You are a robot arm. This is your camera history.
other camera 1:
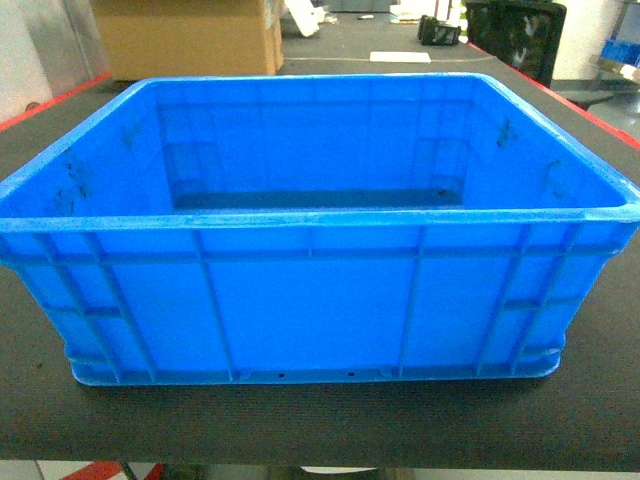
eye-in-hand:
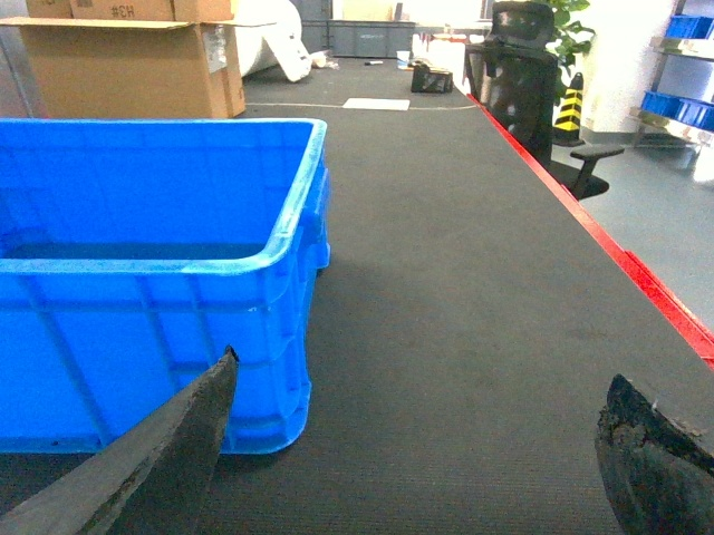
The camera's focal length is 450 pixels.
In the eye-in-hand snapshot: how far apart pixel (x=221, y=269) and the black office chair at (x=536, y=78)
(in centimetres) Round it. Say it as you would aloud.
one hundred seventy centimetres
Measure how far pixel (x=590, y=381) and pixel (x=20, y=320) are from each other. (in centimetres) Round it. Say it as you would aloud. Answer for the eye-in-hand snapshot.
forty-four centimetres
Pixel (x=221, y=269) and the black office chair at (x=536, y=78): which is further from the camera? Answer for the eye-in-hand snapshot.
the black office chair at (x=536, y=78)
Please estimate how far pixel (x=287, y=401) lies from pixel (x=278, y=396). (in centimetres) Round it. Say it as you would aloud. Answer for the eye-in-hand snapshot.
two centimetres
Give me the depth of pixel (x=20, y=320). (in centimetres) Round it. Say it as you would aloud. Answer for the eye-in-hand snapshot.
twenty-six centimetres
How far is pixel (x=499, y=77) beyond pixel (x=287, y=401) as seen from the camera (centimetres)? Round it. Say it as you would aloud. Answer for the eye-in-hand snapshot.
one hundred forty centimetres
